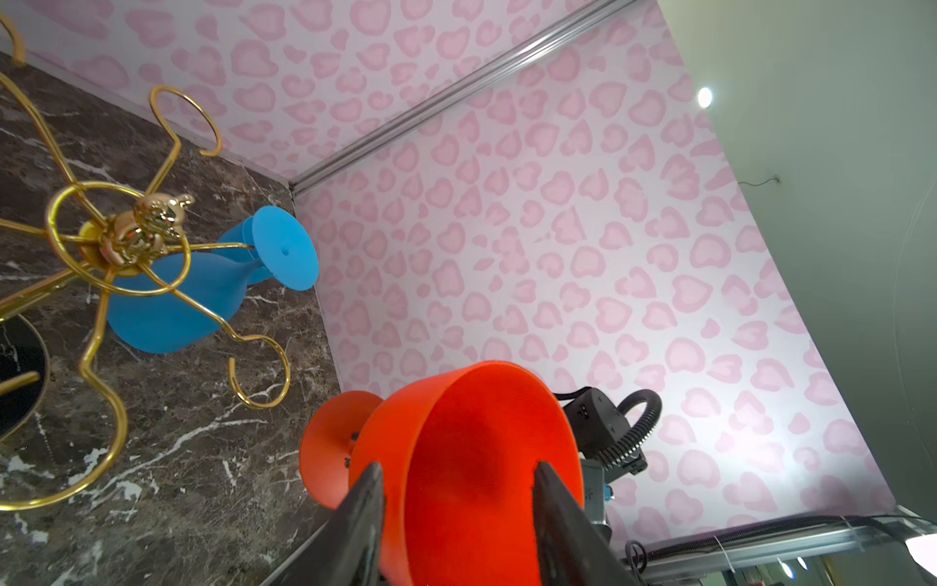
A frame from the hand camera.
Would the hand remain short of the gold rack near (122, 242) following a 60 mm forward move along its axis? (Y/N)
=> Y
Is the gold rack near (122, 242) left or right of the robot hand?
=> left
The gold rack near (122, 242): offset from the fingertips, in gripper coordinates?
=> left by 184 mm, up by 29 mm, forward by 116 mm
